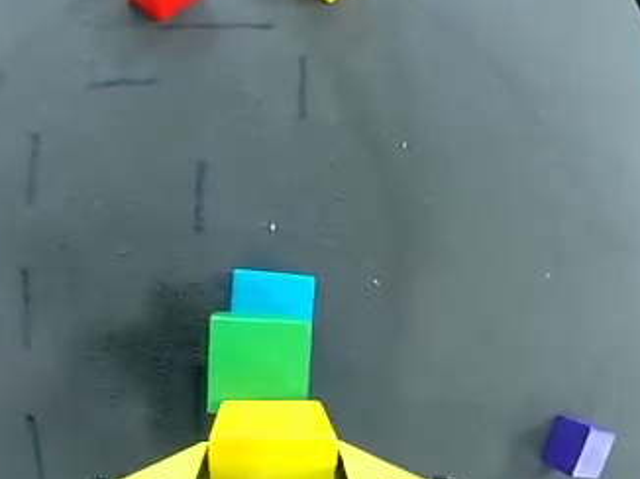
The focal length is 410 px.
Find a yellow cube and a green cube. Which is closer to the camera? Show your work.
Yellow cube: at (271, 450), depth ≈ 9.2 cm
Green cube: at (260, 362), depth ≈ 11.9 cm
Compare the depths: 9.2 < 11.9
Closer to the camera: yellow cube
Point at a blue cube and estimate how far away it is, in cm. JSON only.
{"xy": [271, 293], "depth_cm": 15.1}
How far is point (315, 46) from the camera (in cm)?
18.0
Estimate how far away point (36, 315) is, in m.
0.171
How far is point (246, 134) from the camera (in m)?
0.178
